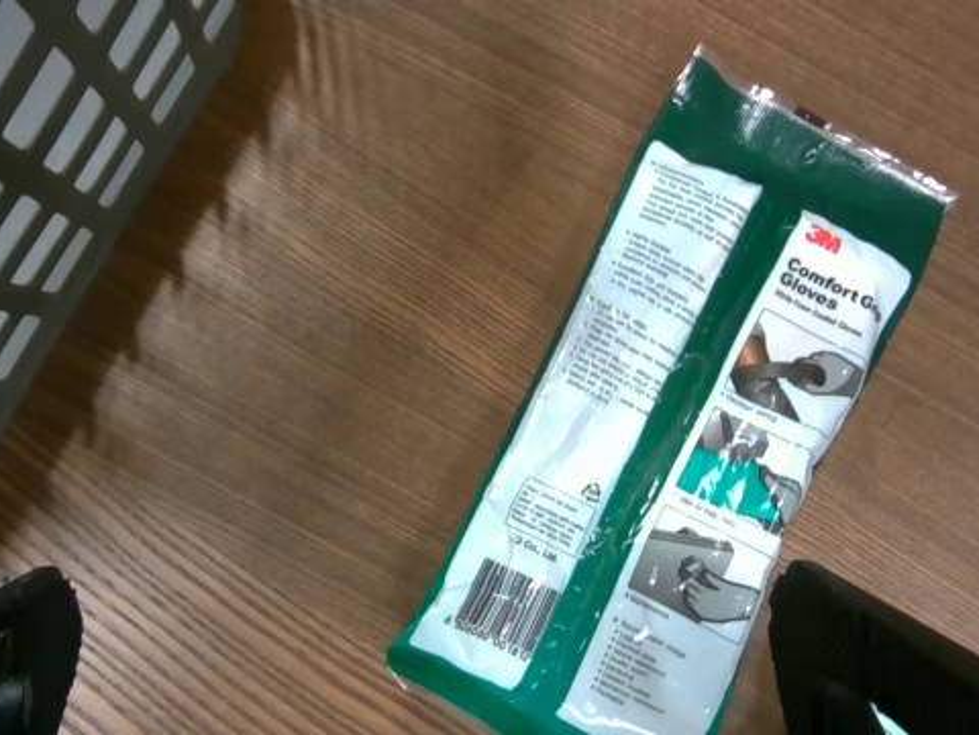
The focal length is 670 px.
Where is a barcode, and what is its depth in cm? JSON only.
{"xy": [502, 615], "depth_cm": 26.7}
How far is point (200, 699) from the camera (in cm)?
27.7
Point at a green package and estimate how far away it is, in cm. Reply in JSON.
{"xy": [576, 633], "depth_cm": 27.0}
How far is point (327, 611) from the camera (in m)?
0.281
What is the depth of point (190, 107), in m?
0.268
